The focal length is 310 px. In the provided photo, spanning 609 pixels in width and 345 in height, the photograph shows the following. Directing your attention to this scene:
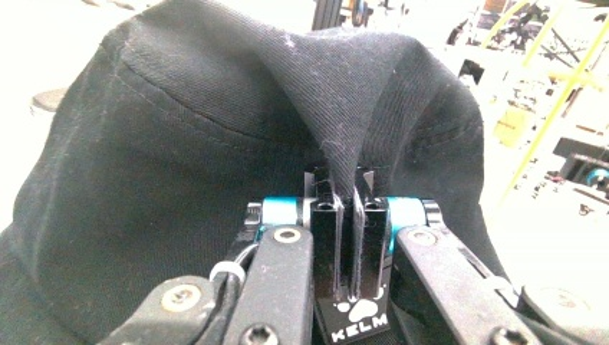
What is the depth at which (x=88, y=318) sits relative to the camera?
112mm

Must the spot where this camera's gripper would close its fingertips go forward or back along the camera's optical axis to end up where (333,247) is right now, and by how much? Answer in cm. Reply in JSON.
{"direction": "back", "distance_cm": 2.7}

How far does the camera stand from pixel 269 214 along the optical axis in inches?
3.46

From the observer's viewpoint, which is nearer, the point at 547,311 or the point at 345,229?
the point at 547,311

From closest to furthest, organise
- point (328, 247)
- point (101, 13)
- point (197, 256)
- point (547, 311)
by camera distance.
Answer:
point (547, 311) → point (328, 247) → point (197, 256) → point (101, 13)

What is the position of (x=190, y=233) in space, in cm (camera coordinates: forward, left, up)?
(11.0, 4.0, -2.1)

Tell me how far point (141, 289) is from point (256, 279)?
0.073m

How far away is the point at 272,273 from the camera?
63mm

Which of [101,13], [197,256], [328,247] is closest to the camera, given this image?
[328,247]

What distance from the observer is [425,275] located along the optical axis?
0.207ft

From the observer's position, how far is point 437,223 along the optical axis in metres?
0.086

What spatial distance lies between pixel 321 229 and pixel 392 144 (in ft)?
0.151

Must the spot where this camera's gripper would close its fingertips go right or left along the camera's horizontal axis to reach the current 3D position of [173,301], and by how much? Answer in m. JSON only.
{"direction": "left", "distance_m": 0.034}

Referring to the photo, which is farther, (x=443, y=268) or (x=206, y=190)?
(x=206, y=190)

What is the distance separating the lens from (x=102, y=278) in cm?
11.0

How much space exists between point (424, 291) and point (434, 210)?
0.107ft

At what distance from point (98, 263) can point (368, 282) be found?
94 millimetres

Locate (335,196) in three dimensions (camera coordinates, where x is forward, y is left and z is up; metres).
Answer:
(0.089, -0.009, -0.007)

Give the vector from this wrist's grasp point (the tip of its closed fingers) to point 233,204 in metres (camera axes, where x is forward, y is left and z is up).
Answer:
(-0.002, 0.035, -0.004)

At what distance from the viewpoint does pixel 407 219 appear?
87 millimetres

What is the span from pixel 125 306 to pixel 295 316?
8.9 cm

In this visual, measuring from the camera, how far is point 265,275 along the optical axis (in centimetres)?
6.3

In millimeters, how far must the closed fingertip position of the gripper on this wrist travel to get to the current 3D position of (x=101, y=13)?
1474

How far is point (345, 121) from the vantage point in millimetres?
90

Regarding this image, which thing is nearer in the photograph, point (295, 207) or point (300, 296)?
point (300, 296)

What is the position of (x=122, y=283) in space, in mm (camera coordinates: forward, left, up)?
(111, 65, -40)
